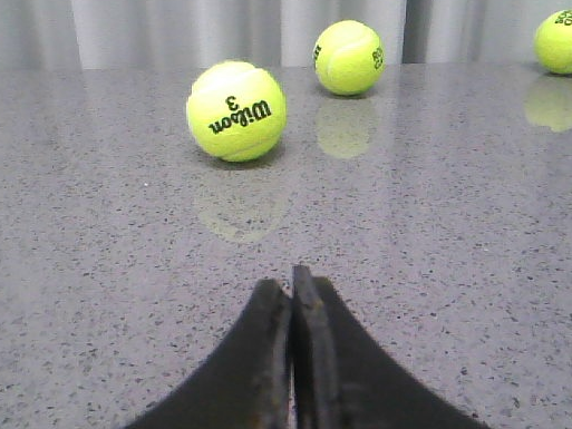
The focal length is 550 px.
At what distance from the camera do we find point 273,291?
0.358 feet

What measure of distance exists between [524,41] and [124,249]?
1.868ft

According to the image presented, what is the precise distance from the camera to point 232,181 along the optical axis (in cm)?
36.5

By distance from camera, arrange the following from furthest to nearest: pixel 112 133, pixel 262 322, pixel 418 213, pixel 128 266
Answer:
pixel 112 133, pixel 418 213, pixel 128 266, pixel 262 322

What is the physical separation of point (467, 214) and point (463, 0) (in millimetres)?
409

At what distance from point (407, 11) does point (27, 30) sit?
44.9 cm

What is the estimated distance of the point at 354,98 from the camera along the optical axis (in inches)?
20.78

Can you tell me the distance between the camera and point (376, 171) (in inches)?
14.77

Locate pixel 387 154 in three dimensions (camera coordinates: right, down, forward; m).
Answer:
(0.075, -0.044, 0.401)

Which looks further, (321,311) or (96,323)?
(96,323)

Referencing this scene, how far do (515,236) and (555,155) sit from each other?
0.431 feet

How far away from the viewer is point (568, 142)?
1.352ft

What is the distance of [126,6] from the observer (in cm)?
62.2

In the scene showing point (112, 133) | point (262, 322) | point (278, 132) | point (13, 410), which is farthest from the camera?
point (112, 133)

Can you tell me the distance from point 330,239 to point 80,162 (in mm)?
209

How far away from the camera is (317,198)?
1.114 feet

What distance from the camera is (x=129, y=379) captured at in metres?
0.211

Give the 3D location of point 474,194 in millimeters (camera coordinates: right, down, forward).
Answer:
(117, -13, 339)

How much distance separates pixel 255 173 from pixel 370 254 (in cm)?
12.4

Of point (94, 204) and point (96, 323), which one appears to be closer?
point (96, 323)

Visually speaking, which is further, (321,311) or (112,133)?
(112,133)

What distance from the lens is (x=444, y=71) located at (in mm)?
614

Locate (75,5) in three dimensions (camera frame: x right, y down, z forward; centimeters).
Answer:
(-23.4, -23.3, 60.4)
